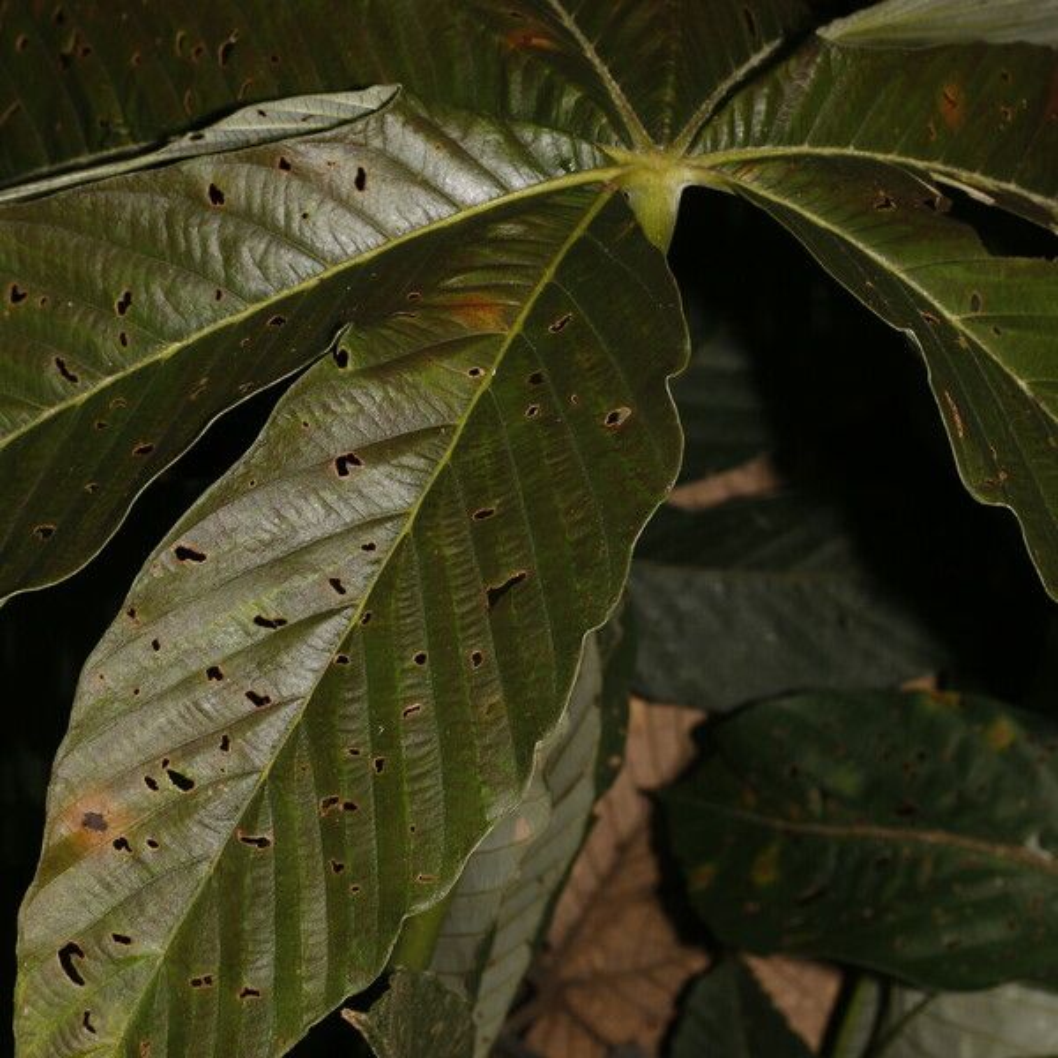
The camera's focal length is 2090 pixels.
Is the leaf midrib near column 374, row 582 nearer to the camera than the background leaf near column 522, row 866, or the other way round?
the leaf midrib
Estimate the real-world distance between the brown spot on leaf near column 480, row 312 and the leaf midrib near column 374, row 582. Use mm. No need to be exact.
58 mm
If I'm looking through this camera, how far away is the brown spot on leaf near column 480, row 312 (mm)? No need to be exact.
413 mm
